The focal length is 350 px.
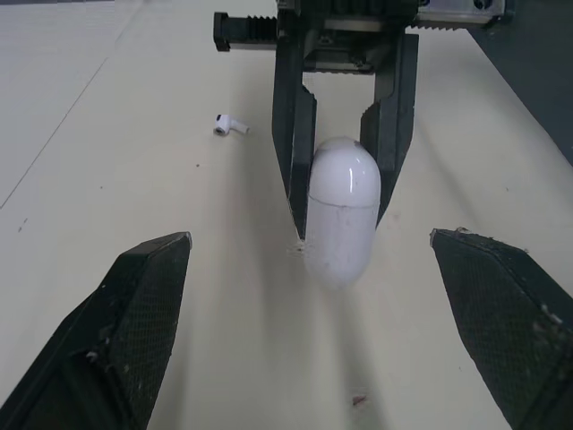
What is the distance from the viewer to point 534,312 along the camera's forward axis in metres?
0.06

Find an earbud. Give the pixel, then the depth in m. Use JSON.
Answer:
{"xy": [231, 124], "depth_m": 0.281}

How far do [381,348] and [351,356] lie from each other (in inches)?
0.60

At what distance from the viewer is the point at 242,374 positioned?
15.9 cm

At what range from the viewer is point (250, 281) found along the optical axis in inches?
7.48

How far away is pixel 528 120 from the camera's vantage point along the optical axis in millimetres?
295

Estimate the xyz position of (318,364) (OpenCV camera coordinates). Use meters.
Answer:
(0.014, 0.069, 0.162)

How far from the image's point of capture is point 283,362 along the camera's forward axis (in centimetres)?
16.3

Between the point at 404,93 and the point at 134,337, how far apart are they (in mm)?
111

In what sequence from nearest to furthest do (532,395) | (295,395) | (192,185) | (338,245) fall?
(532,395), (338,245), (295,395), (192,185)

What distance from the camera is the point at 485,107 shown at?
30.3 cm

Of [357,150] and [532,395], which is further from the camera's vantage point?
[357,150]

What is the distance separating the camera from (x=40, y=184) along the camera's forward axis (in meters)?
0.26

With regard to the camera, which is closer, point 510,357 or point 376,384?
point 510,357

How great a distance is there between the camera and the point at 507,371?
68mm

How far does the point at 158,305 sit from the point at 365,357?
0.12 m

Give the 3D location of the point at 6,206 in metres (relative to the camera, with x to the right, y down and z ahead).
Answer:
(-0.197, -0.006, 0.242)

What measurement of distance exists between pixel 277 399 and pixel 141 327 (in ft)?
0.35
